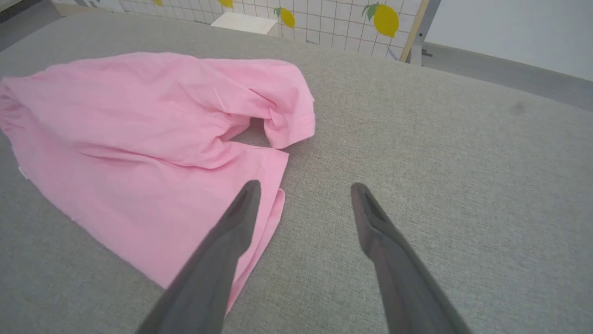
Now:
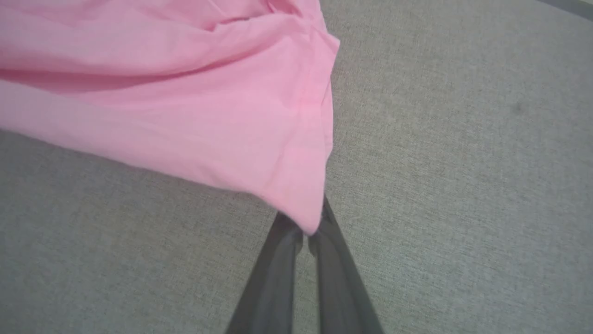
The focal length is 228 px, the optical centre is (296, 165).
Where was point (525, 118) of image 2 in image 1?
[514, 194]
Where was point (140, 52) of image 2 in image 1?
[208, 151]
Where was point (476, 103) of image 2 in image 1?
[471, 183]
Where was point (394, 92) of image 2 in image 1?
[403, 176]
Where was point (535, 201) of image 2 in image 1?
[532, 267]
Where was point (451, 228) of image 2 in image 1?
[463, 294]
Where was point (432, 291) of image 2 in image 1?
out of view
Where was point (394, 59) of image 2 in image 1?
[399, 148]
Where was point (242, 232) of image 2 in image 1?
[287, 300]
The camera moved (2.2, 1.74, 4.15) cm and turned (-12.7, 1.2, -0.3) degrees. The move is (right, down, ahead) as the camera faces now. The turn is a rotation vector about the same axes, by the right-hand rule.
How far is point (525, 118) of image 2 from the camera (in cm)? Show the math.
In image 1: (514, 194)
Lens distortion: too large to triangulate
Depth by eye ≈ 16.6 cm
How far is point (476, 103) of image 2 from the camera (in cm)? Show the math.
In image 1: (471, 183)
Lens distortion: small
Without the rotation = (471, 183) rotated by (12.7, -1.2, 0.3) degrees = (465, 133)
Disparity in y = 133 - 103 = 30 px
Pixels from centre = 133 - 165 = -32 px
Depth = (focal length * move down - pixels from centre * move ahead) / disparity = (228 * 1.74 - (-32) * 4.15) / 30 = (396.72 - (-132.8)) / 30 = 529.52 / 30 = 17.7 cm
